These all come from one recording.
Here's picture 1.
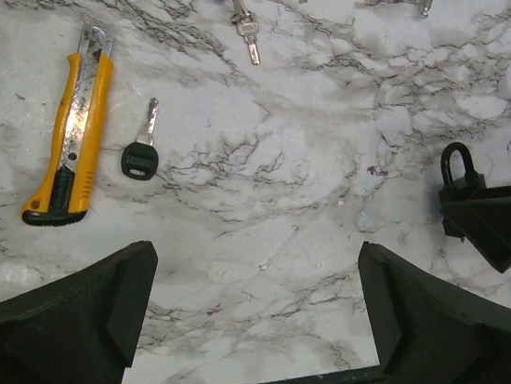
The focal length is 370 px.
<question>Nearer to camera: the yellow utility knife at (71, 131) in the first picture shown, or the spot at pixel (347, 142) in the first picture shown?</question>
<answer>The yellow utility knife at (71, 131) in the first picture shown</answer>
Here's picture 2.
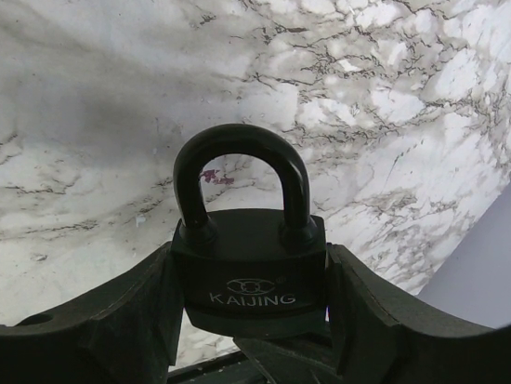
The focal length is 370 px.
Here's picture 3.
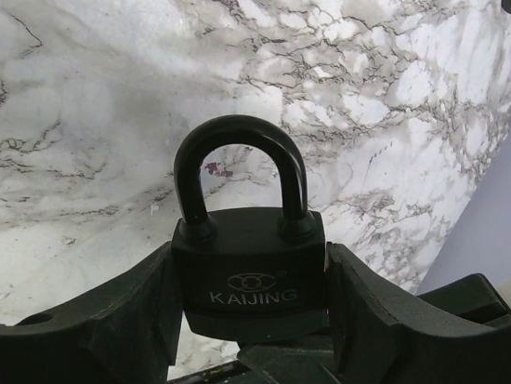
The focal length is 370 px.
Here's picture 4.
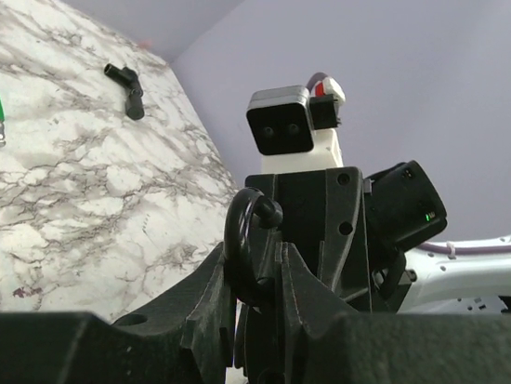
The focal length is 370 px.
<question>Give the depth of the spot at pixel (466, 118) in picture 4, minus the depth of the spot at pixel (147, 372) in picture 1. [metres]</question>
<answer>0.421 meters</answer>
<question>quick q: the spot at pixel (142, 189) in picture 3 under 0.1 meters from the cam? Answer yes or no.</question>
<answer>No</answer>
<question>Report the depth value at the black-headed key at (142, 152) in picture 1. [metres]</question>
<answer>0.283 meters</answer>
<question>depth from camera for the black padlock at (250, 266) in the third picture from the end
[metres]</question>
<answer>0.117 meters</answer>
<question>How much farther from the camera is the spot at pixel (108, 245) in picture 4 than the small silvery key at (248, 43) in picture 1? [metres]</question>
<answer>0.125 meters</answer>
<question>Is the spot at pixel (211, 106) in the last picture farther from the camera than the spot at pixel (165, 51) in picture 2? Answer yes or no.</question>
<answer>Yes</answer>
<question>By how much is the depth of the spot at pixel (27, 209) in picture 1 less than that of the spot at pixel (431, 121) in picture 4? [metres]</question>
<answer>0.496 meters</answer>
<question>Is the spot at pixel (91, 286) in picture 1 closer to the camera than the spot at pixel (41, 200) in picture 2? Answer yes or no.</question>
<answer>Yes</answer>
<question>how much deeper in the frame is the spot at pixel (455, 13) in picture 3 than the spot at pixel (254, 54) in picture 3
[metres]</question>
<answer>0.116 meters</answer>
